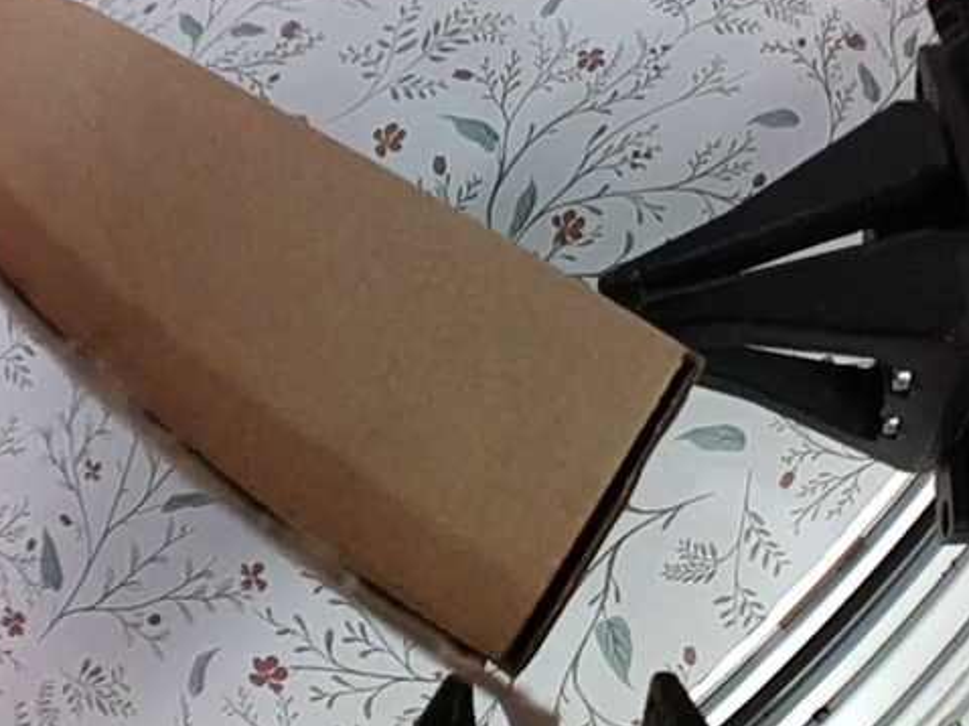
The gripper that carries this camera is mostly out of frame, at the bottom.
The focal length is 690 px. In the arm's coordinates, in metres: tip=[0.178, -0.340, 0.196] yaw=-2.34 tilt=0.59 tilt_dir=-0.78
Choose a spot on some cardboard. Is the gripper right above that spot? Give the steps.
Cardboard: pixel (428, 400)
Spot straight below the gripper: (556, 547)
Error right in the picture ≈ -0.020 m
Error up in the picture ≈ 0.046 m
Picture right, in the arm's axes = (cos(yaw), sin(yaw)) = (cos(-2.34), sin(-2.34)) = (-0.696, -0.718)
Picture up, in the arm's axes = (-sin(yaw), cos(yaw)) = (0.718, -0.696)
Move = error right · picture right + error up · picture up = -0.020 · (-0.696, -0.718) + 0.046 · (0.718, -0.696) = (0.047, -0.018) m
New position = tip + move = (0.178, -0.340) + (0.047, -0.018) = (0.225, -0.358) m
Length of the move = √(0.047² + (-0.018)²) = 0.050 m
Lined up (within 0.02 m)? 0.050 ≥ 0.02, so no
